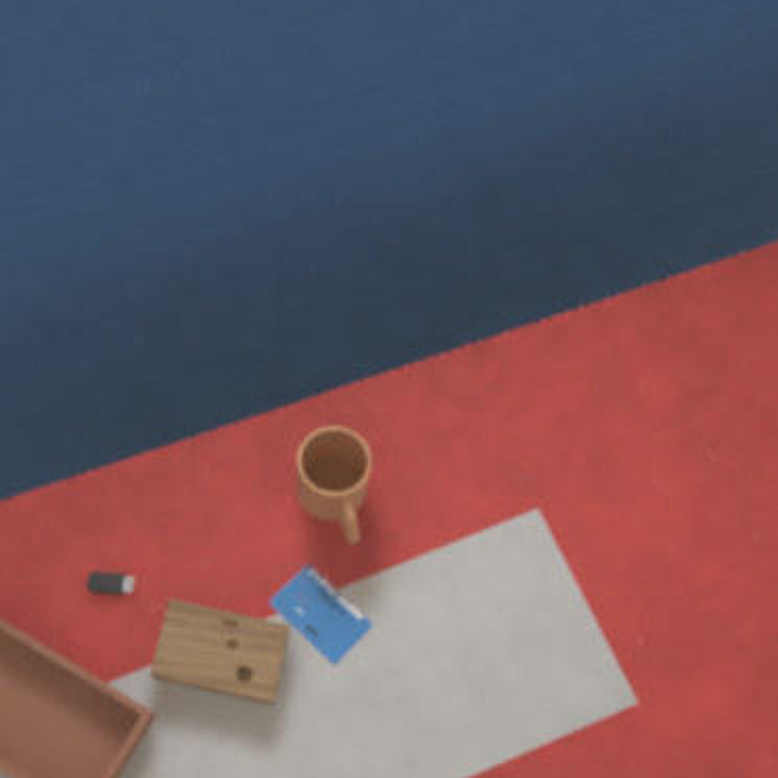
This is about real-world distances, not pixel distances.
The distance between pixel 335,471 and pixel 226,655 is 21.4 cm.
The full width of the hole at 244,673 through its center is 1.5 cm.
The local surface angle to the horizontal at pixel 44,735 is 0°.
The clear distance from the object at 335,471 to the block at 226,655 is 9.5 cm.
